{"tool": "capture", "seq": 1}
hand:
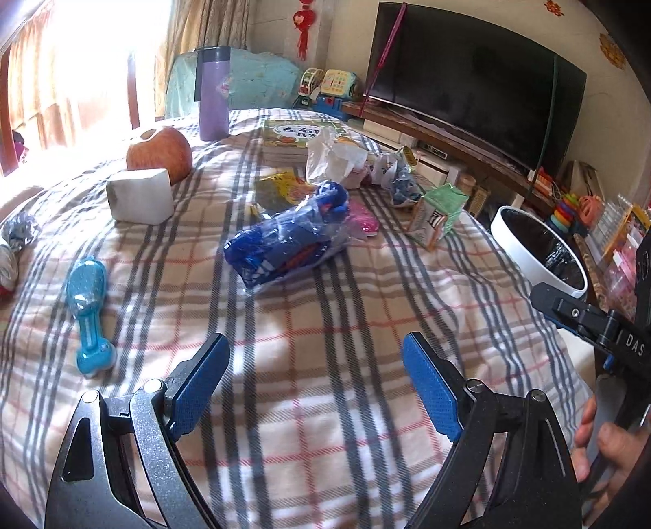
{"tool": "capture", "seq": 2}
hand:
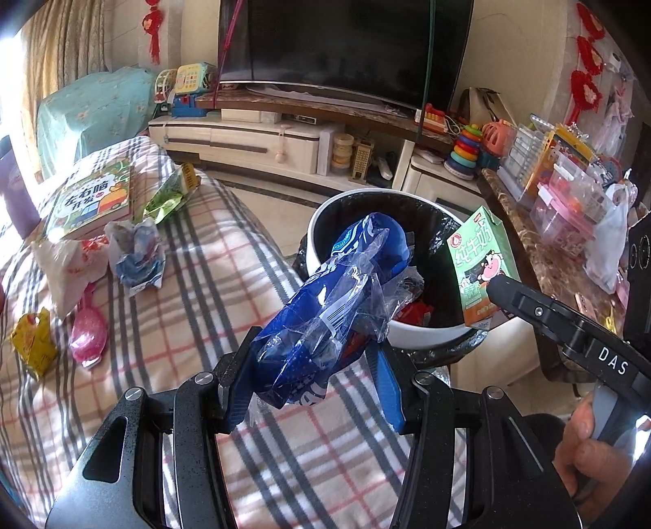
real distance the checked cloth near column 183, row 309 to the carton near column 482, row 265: 23.3 cm
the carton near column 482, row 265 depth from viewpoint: 15.0 cm
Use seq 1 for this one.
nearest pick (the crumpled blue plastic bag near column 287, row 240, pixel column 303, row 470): pixel column 303, row 470
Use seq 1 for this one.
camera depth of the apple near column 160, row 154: 24.2 cm
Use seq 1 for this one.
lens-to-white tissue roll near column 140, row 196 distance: 18.9 cm
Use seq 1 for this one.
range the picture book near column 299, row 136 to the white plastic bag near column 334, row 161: 17.0 cm
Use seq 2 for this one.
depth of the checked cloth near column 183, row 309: 18.6 cm
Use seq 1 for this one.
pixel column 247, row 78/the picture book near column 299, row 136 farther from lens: pixel column 247, row 78
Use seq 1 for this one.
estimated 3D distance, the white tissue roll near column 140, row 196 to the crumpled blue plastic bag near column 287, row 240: 15.6 cm
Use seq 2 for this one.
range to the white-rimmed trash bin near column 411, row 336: 17.0 cm
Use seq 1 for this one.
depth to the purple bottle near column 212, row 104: 36.7 cm
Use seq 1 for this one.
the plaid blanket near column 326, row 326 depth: 16.3 cm
